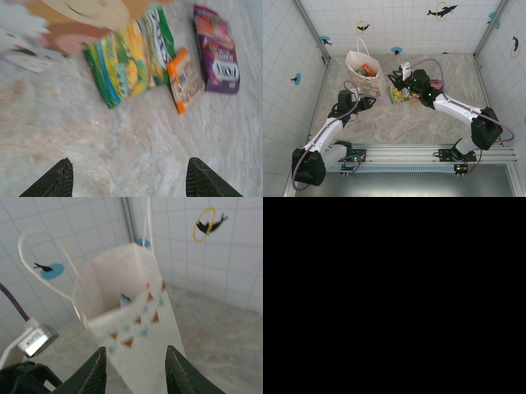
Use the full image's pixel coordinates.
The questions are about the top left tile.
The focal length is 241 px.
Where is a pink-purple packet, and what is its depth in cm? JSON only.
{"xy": [217, 49], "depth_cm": 44.5}
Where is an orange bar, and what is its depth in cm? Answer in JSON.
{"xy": [185, 79], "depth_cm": 35.5}
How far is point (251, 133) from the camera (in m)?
0.51
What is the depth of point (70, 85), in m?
0.24
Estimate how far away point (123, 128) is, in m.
0.28
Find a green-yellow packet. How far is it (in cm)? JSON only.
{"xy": [131, 57], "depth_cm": 26.8}
